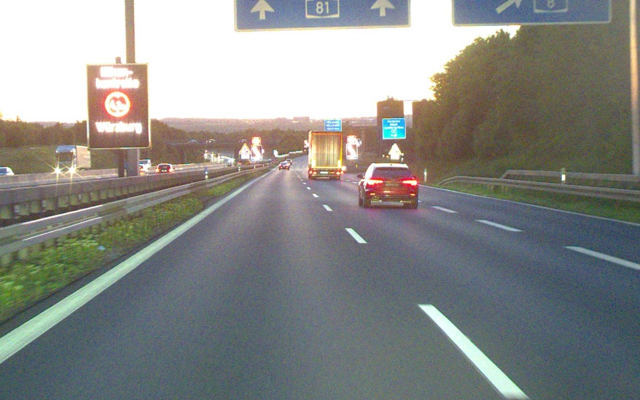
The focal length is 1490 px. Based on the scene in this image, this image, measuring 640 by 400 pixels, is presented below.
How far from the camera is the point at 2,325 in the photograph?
14.0 m

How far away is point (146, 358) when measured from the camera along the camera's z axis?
37.9ft

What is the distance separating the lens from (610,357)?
470 inches

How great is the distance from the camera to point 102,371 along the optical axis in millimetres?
10826

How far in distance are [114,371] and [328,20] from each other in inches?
1425

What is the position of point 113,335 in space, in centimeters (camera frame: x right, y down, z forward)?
(-179, 117, 1295)

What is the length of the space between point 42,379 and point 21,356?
4.38 feet

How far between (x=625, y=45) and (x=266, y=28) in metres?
24.5

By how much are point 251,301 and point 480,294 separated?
2766 mm

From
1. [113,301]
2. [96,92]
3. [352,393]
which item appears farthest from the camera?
[96,92]

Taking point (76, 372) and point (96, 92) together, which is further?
point (96, 92)

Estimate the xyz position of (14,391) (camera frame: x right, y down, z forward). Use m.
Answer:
(-2.03, 1.26, 9.91)

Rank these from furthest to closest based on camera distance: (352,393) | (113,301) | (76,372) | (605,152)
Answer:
(605,152) > (113,301) > (76,372) > (352,393)

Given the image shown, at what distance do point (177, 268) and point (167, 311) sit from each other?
5834 millimetres

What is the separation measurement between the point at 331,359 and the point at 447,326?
9.21ft

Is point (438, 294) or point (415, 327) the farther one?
point (438, 294)

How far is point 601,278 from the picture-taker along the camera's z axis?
19.7m

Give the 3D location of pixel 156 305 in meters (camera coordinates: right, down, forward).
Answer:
(-1.70, 1.10, 15.61)

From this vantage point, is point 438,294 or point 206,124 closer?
point 438,294

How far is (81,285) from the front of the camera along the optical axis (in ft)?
61.0

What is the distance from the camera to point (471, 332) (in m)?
13.4

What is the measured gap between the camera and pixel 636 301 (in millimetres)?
16716

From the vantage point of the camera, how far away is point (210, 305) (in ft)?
51.7
